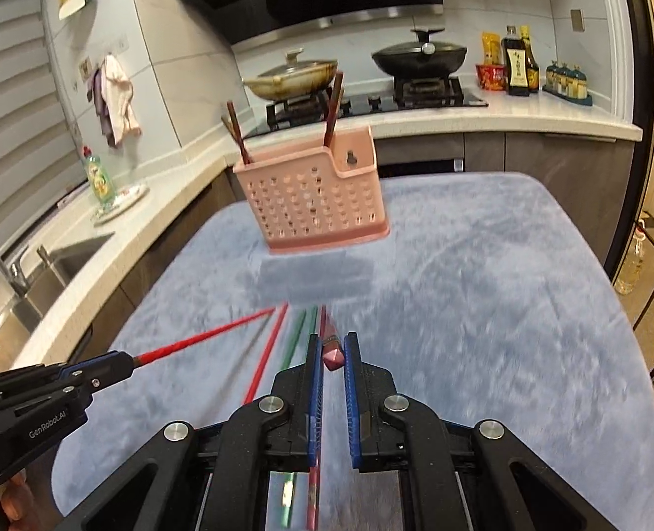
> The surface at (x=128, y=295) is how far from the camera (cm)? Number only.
51.4
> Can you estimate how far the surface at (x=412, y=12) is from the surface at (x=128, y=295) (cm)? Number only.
131.6
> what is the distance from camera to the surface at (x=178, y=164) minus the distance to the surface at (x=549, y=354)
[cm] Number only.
64.8
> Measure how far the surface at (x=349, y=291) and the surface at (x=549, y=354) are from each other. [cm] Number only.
23.3
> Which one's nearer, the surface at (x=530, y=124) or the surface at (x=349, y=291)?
surface at (x=349, y=291)
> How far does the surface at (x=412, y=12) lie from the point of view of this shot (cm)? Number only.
86.0
